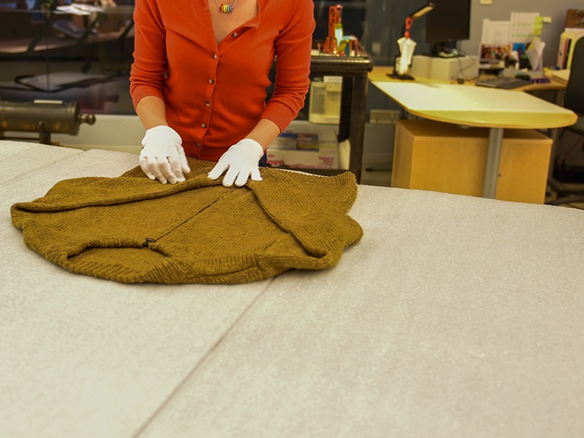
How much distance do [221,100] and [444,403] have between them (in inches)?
48.6

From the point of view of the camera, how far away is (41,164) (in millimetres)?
1730

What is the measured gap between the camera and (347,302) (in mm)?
1093

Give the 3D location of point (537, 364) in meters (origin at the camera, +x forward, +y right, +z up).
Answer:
(0.96, 0.29, -0.17)

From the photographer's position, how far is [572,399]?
2.93ft

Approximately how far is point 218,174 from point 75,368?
746 millimetres

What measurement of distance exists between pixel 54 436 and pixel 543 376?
1.86 feet

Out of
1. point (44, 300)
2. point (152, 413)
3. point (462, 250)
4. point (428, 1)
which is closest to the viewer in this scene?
point (152, 413)

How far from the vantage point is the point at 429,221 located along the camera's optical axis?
57.6 inches

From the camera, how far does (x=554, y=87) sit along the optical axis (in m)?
4.39

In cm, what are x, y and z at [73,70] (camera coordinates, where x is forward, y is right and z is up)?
(512, -154, 105)

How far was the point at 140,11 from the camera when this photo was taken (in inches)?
74.8

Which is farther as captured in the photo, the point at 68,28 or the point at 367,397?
the point at 68,28

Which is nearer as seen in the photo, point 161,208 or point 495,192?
point 161,208

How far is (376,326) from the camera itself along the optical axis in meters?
1.03

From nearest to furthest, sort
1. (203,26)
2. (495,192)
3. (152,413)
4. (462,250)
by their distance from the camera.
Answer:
(152,413), (462,250), (203,26), (495,192)

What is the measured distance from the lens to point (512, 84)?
4255mm

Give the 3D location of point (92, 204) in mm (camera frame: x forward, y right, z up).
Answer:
(1351, -368, 27)

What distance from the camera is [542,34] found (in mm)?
4845

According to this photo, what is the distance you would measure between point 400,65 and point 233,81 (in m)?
2.57

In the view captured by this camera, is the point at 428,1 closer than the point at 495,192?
No

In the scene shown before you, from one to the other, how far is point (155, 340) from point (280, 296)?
0.23m

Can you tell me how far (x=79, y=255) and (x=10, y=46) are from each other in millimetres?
4401
